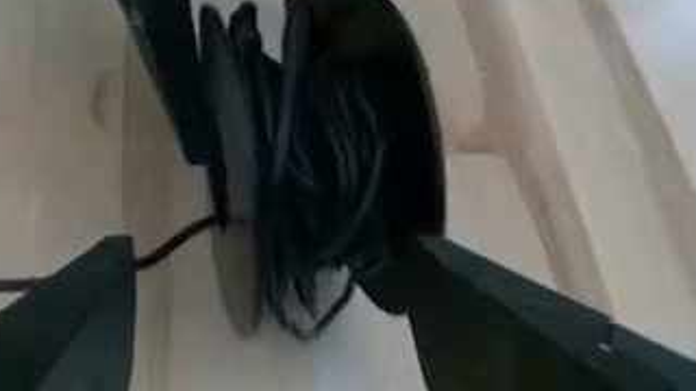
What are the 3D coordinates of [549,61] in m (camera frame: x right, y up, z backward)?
(0.065, 0.045, -0.247)

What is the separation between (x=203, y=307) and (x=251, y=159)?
0.05 meters

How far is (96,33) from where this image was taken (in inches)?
7.34

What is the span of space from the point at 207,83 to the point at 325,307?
62mm

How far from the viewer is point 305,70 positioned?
13.8cm

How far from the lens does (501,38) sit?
0.24 m

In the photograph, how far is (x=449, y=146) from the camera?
214 millimetres

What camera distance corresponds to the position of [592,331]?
81 mm

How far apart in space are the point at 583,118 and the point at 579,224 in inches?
1.59

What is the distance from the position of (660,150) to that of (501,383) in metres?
0.18

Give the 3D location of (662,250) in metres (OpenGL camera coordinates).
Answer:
(0.088, -0.015, -0.224)

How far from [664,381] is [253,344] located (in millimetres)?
106

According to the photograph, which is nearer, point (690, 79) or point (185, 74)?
point (185, 74)

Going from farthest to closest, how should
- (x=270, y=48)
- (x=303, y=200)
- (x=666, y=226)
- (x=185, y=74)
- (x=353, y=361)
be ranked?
(x=666, y=226)
(x=270, y=48)
(x=353, y=361)
(x=185, y=74)
(x=303, y=200)

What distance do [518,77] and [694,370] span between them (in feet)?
0.57

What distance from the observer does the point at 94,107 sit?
0.576 feet

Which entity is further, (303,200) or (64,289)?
(303,200)

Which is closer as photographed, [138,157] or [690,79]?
[138,157]

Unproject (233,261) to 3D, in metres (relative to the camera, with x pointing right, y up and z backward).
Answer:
(-0.024, -0.014, -0.146)

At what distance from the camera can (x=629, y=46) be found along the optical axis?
0.872ft

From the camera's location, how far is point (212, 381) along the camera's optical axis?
6.11 inches

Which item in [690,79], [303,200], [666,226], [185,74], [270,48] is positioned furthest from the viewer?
[690,79]

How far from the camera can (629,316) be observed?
8.20 inches
